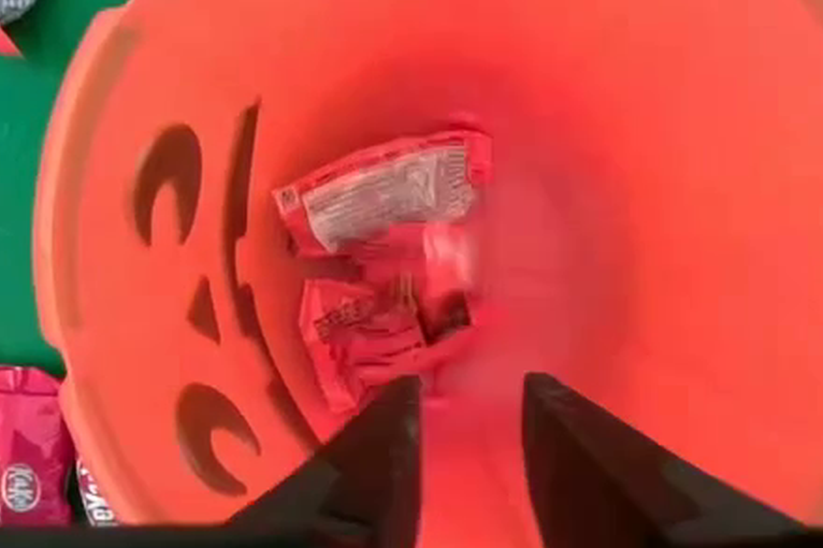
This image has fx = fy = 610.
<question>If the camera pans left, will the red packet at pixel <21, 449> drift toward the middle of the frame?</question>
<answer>yes</answer>
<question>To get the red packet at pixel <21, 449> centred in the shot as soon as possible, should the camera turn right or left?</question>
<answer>left</answer>
